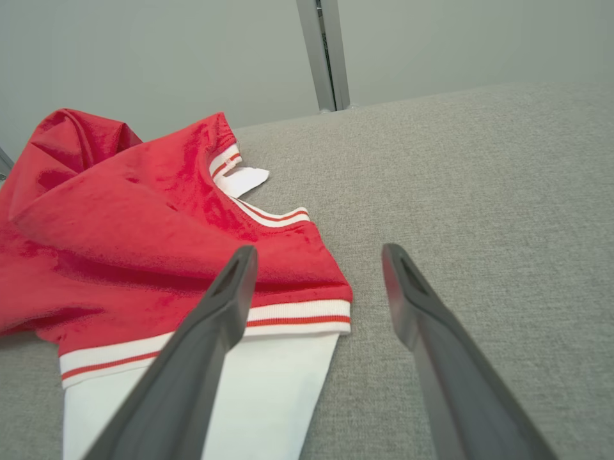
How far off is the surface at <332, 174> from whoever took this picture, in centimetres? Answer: 26.6 centimetres
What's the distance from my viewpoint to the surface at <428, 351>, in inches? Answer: 2.9 inches
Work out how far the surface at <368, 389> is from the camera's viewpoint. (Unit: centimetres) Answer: 14.1 centimetres
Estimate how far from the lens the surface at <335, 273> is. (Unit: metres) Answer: 0.172 metres
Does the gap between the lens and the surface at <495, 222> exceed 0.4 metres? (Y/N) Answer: N
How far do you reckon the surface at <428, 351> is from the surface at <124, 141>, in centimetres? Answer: 34.3 centimetres
